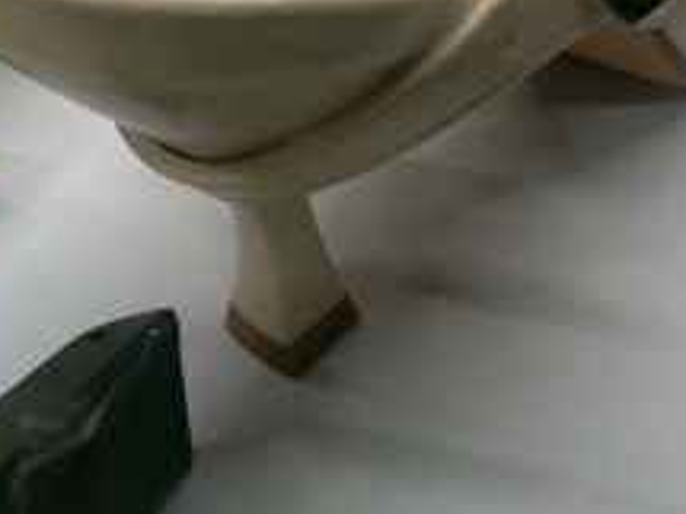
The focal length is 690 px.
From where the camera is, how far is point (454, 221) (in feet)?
0.404

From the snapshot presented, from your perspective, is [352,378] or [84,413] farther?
[352,378]

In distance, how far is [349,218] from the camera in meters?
0.126

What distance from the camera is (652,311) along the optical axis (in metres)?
0.107

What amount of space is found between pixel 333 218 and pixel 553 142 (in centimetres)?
4.7

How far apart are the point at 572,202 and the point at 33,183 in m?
0.100

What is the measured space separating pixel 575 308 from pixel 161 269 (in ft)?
0.227

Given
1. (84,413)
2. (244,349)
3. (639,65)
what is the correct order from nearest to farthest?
(84,413) < (244,349) < (639,65)

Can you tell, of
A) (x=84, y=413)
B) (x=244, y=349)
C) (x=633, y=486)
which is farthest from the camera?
(x=244, y=349)

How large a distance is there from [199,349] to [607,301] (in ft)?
0.216

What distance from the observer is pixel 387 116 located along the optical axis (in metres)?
0.059

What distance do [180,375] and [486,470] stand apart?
43 millimetres

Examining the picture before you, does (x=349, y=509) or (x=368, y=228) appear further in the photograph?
(x=368, y=228)

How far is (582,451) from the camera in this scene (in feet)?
0.305

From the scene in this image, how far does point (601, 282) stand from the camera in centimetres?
11.2

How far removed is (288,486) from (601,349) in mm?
51

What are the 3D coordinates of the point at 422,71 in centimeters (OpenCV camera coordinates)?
(0.7, -1.5, 5.7)

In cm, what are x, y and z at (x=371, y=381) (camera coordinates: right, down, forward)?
(0.5, 1.9, 10.3)

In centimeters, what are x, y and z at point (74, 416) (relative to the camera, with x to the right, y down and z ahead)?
(-2.5, 1.5, 6.7)

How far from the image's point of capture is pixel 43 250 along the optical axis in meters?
0.125

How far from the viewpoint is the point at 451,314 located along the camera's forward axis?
110 mm

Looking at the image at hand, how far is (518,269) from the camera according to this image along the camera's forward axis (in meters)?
0.115

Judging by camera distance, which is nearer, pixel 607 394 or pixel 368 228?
pixel 607 394
